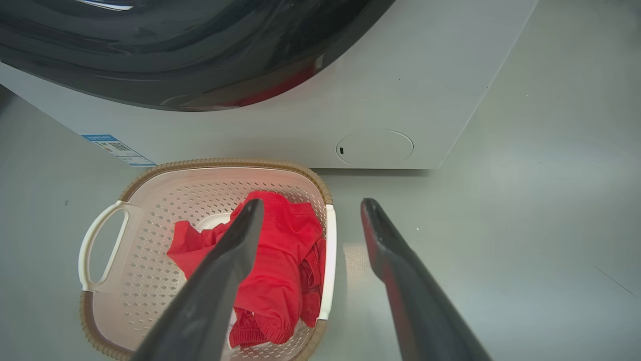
So how far away from us is the spot at pixel [415, 181] in this picture?
[A] 74 centimeters
[B] 42 centimeters
=> [B] 42 centimeters
As seen in the photo, which lies farther from the camera: the spot at pixel [69, 195] or the spot at pixel [332, 50]?
[A] the spot at pixel [332, 50]
[B] the spot at pixel [69, 195]
=> [B] the spot at pixel [69, 195]
Quick one: depth of the spot at pixel [525, 202]?
[A] 38 centimeters
[B] 25 centimeters
=> [A] 38 centimeters
The spot at pixel [296, 65]: more than 50 centimeters from the lens or not?
[A] Yes
[B] No
=> [B] No
Distance of the spot at pixel [546, 283] from the lens?
[A] 33 centimeters
[B] 18 centimeters
[C] 60 centimeters
[D] 10 centimeters
=> [A] 33 centimeters
Let me check the distance from the spot at pixel [296, 65] to the spot at pixel [546, 283].
[A] 43 centimeters
[B] 79 centimeters
=> [A] 43 centimeters
